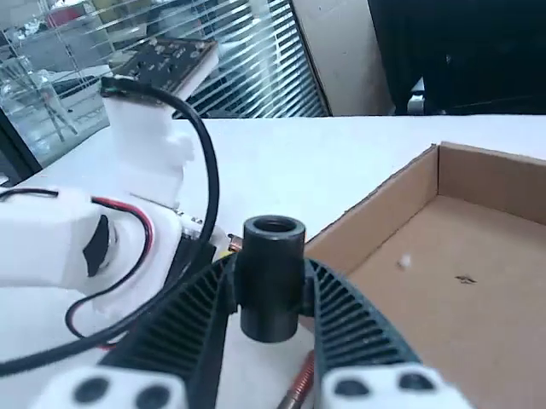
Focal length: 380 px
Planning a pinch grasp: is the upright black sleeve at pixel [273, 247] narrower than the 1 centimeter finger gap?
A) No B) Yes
A
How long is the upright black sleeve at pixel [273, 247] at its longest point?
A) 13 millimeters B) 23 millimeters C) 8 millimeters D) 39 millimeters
D
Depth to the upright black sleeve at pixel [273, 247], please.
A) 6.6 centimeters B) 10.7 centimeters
B
